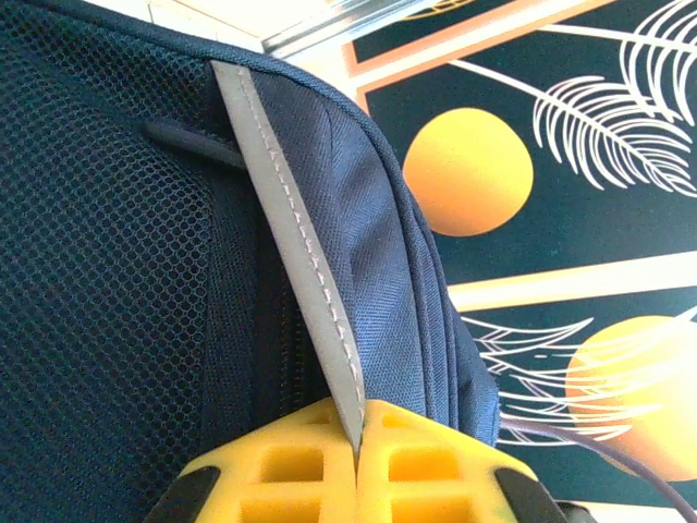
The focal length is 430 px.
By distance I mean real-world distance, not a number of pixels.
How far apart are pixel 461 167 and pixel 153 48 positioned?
1.827 ft

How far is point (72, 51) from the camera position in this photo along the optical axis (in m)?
0.097

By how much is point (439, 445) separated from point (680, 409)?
66.3 centimetres

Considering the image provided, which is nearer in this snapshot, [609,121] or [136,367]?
[136,367]

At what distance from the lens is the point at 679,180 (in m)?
0.508

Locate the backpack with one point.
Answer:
(108, 272)

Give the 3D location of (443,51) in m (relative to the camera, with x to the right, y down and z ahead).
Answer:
(0.133, -0.290, 0.585)

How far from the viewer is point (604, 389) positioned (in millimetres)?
589

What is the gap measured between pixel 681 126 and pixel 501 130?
7.85 inches

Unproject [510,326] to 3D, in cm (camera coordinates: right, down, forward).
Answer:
(23.9, 9.1, 62.6)

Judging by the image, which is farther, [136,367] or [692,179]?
[692,179]

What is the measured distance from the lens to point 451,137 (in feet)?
1.985

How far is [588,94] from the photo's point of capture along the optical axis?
528mm

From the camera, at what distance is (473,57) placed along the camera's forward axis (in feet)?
1.879

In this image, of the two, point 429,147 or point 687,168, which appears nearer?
point 687,168

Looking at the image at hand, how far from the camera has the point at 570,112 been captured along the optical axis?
0.540m

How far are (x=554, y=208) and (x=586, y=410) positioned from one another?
290mm

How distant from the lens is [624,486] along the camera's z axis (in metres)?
0.604
